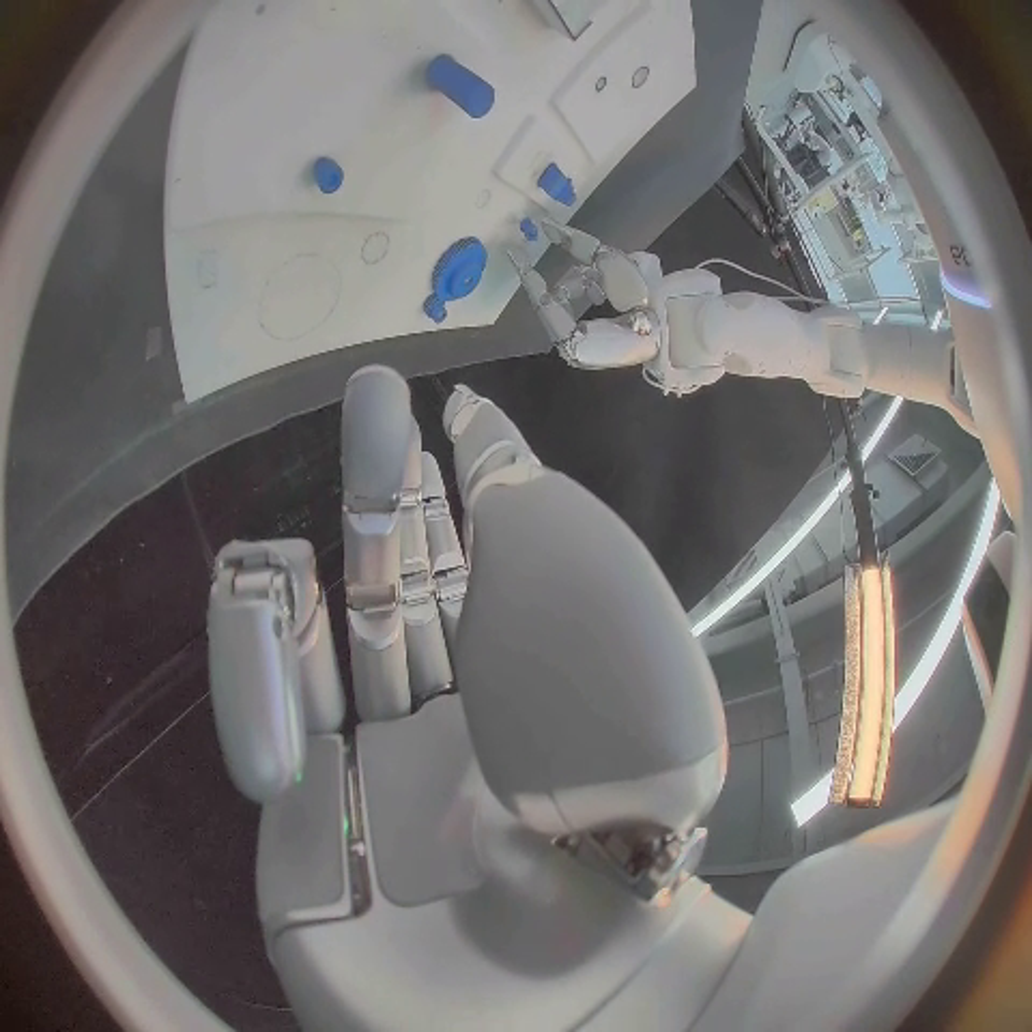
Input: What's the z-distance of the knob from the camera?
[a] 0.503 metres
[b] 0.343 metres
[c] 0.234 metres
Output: [c]
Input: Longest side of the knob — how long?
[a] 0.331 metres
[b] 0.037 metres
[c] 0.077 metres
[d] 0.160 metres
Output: [c]
